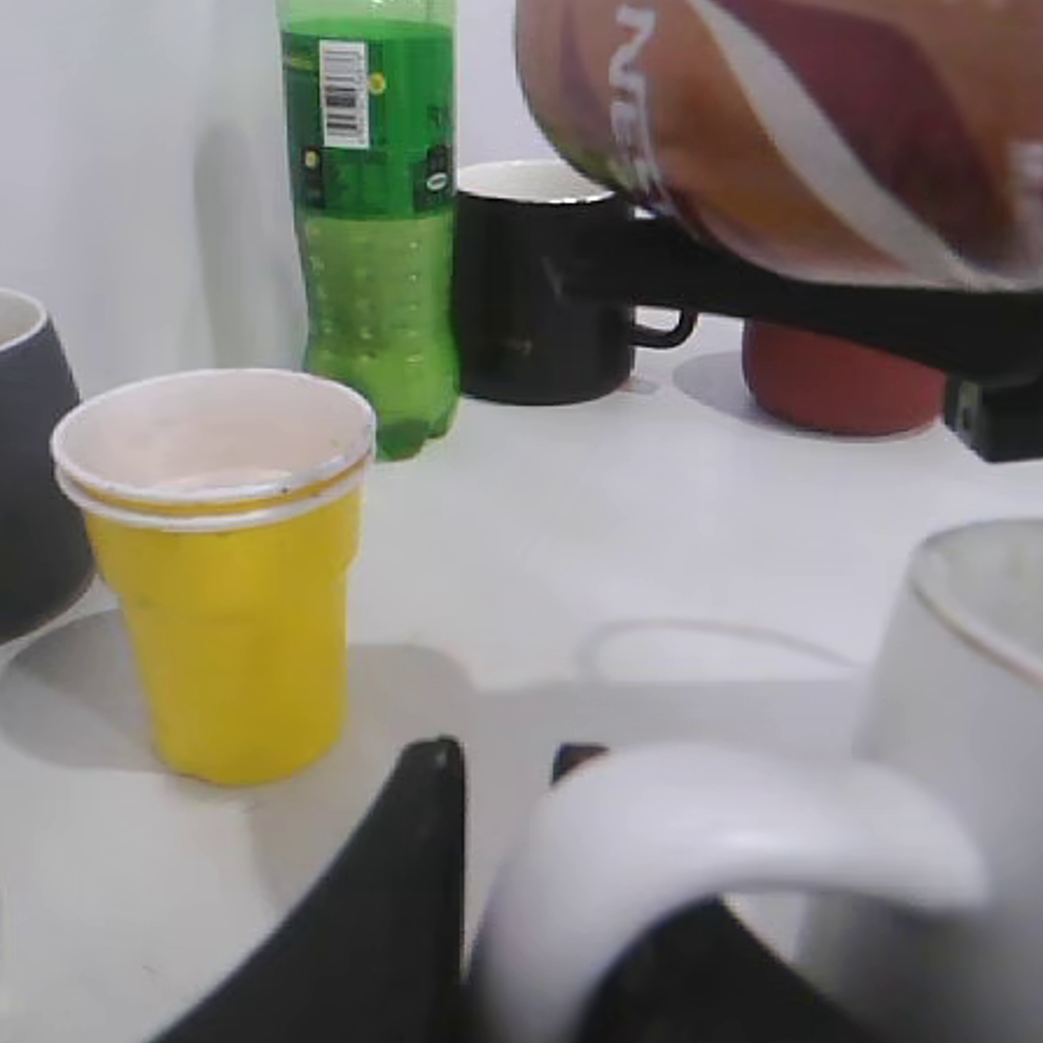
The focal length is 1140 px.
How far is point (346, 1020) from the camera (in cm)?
7.0
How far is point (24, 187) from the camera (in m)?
0.417
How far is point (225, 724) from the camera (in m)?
0.266
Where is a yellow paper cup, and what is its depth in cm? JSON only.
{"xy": [218, 570], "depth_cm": 24.1}
